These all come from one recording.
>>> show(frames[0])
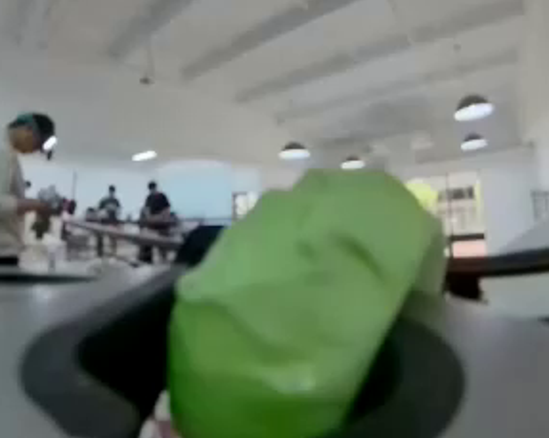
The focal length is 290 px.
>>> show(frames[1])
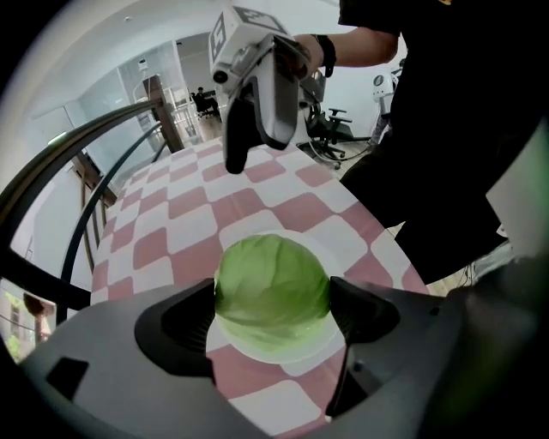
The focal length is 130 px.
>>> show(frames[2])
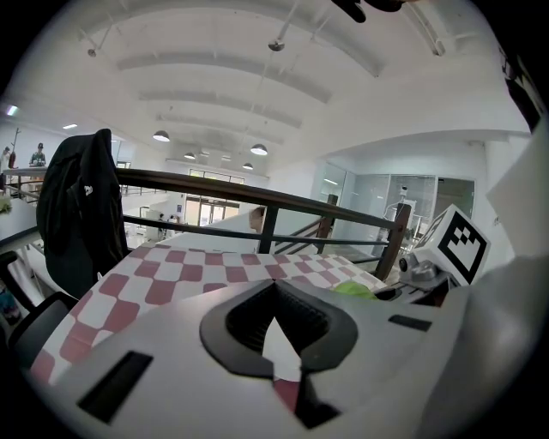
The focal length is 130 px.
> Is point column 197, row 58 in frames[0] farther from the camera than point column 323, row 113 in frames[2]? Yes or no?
Yes.
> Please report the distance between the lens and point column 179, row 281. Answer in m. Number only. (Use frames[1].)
0.14
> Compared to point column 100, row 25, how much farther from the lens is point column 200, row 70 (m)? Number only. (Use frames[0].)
1.58
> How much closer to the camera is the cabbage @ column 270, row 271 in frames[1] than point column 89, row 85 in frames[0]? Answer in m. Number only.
3.47
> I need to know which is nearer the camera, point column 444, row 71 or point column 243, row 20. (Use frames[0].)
point column 243, row 20
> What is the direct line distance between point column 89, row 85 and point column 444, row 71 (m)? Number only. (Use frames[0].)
6.21
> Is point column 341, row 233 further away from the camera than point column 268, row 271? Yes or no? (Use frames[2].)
Yes.
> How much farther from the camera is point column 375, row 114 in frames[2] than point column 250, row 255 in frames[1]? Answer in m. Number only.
1.34
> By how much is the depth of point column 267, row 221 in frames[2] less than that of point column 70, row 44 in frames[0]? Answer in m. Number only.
2.43
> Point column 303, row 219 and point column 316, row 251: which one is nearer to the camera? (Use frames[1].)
point column 316, row 251
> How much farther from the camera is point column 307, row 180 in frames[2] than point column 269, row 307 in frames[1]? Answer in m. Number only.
3.49
